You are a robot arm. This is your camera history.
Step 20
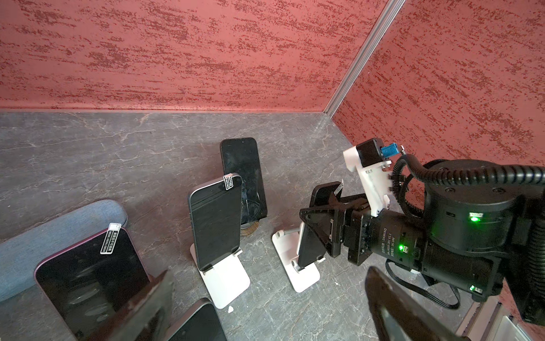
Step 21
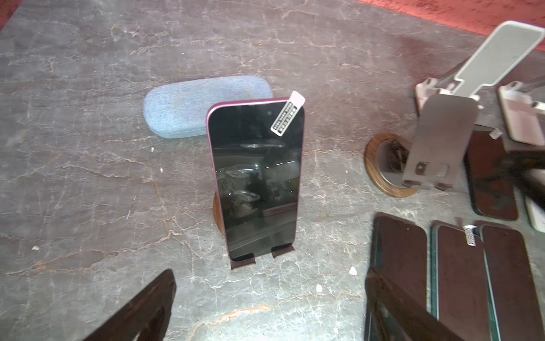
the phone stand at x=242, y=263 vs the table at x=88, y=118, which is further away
The table
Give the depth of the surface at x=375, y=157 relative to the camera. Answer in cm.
Approximately 28.0 cm
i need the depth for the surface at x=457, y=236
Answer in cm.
Approximately 26.3 cm
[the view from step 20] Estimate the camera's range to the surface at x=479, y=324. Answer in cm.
Approximately 44.7 cm
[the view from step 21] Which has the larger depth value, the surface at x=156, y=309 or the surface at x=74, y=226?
The surface at x=74, y=226
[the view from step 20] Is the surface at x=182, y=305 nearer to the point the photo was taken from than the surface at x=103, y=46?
Yes
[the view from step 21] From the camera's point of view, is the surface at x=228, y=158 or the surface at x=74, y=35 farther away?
The surface at x=74, y=35
